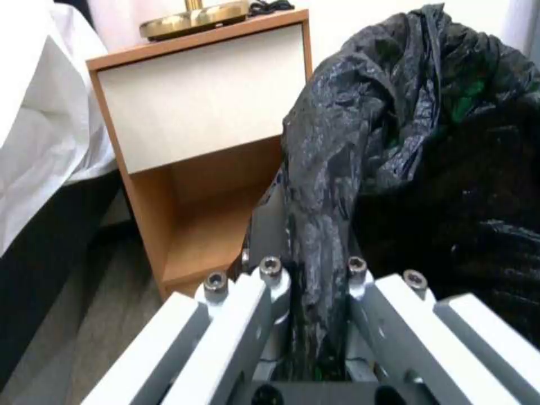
Which is farther from the spot the photo was taken from, pixel (x=222, y=239) or pixel (x=273, y=90)?

pixel (x=222, y=239)

Which sits closer to the camera, pixel (x=125, y=300) or pixel (x=174, y=116), in this frame?

pixel (x=174, y=116)

What's the spatial distance between pixel (x=148, y=32) and pixel (x=187, y=39)? (Unit: inches) Number only.

4

Which lies at the greater depth: pixel (x=449, y=73) or pixel (x=148, y=32)?

pixel (x=148, y=32)

Guess how far pixel (x=187, y=39) is from the lens. (Unit: inches) Number only.

18

